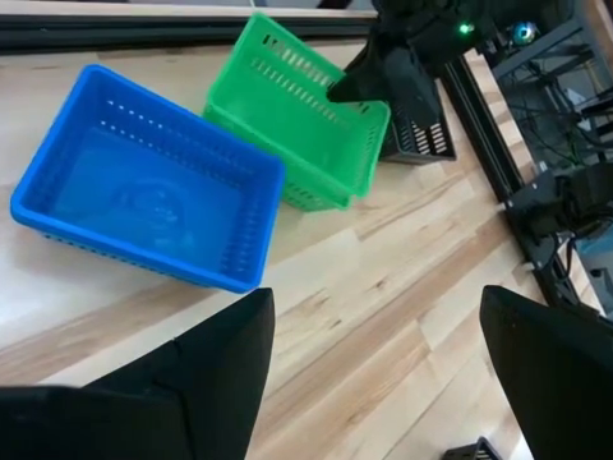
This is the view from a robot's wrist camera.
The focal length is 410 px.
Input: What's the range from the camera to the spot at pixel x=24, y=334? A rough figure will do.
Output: Around 28 centimeters.
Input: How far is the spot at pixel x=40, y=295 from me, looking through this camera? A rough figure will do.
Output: 29 centimeters.
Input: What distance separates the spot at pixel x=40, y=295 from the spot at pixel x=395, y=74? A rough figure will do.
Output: About 29 centimeters apart.
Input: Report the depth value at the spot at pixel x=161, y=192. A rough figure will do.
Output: Close to 35 centimeters.
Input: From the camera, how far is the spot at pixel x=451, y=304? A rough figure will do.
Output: About 53 centimeters from the camera.
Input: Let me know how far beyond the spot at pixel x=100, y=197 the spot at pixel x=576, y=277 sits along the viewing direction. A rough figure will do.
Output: I'd say 44 centimeters.
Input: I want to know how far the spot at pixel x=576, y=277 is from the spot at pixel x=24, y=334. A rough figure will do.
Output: It's about 85 centimeters.
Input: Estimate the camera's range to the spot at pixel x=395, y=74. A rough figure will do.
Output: The spot at pixel x=395, y=74 sits about 30 centimeters away.
